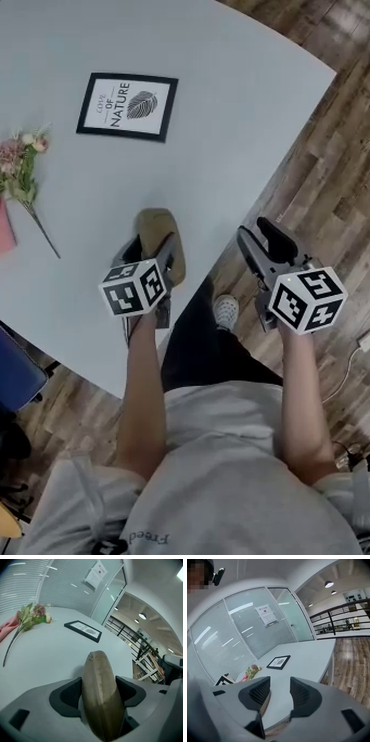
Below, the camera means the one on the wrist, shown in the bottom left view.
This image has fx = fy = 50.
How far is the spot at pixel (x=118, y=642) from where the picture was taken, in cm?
roughly 42.5 cm
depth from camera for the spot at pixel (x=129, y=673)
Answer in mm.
roughly 196 mm
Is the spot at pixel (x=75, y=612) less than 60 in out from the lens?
yep
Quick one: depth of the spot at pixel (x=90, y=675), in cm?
roughly 8.8 cm
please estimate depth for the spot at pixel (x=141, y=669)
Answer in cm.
roughly 158.6 cm
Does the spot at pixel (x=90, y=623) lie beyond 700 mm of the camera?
nope
